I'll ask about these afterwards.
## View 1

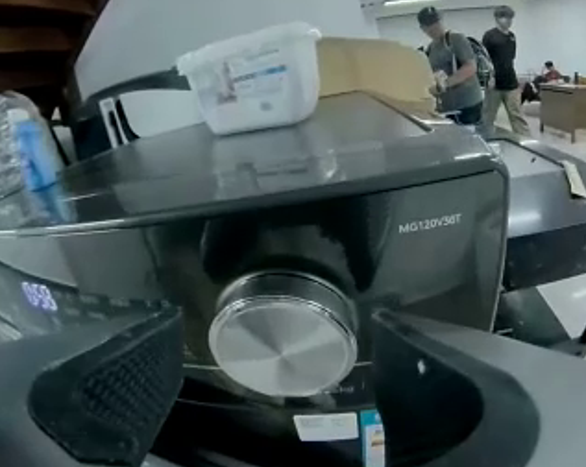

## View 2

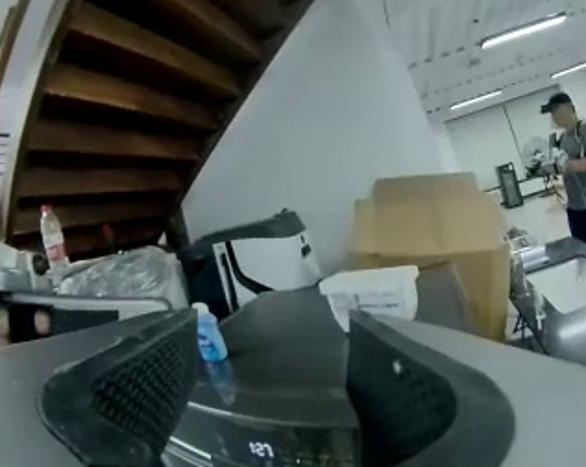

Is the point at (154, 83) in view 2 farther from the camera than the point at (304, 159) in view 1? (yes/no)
Yes

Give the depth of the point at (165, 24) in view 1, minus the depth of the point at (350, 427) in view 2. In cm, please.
88.9 cm

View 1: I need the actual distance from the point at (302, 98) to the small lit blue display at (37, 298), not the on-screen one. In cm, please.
28.3 cm

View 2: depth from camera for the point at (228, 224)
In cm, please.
201.0 cm

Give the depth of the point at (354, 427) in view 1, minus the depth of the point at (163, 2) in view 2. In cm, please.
-68.2 cm

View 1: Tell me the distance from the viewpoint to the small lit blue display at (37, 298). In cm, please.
15.4 cm

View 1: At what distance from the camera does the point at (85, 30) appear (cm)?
114.3 cm

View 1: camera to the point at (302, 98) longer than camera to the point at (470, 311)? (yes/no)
Yes

